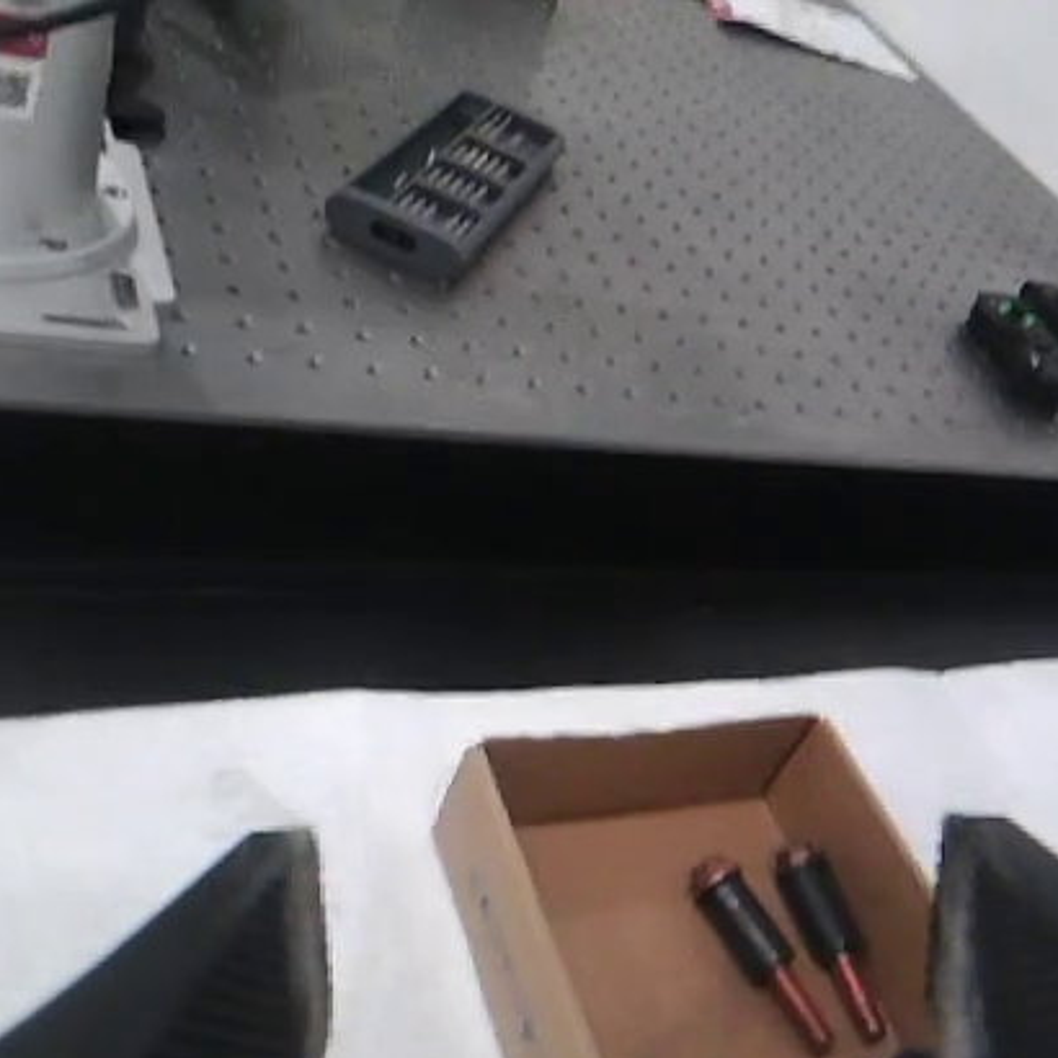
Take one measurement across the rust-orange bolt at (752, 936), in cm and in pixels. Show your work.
Actual size ≈ 7.5 cm
Edges: (702, 861), (828, 1050)
Size in the image = √((828 − 702)² + (1050 − 861)²) = 227 px
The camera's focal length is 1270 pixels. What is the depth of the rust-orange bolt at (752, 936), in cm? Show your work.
Distance from the camera = focal length × actual size ÷ size in the image = 1270 × 7.5 ÷ 227 = 42.0 cm
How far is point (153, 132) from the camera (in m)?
0.58
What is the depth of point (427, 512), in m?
0.54
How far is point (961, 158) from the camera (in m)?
1.07
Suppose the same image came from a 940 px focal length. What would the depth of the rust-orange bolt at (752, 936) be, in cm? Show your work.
Distance from the camera = focal length × actual size ÷ size in the image = 940 × 7.5 ÷ 227 = 31.1 cm
